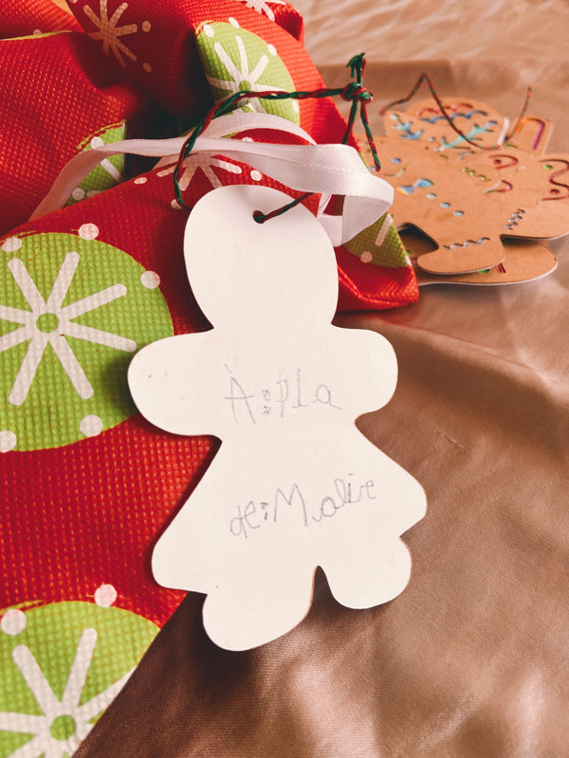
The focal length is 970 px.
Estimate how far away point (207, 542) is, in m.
0.21
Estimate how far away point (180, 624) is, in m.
0.22
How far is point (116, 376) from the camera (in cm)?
21.4
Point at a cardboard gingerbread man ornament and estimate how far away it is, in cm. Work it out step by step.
Pixel: (273, 428)
Endpoints: (247, 186), (296, 622)
Apparent span = sqrt((296 - 247)**2 + (622 - 186)**2) = 439 px
Actual span ~ 9.8 cm
Distance = focal length * actual span / apparent span = 970 * 9.8 / 439 = 21.7 cm
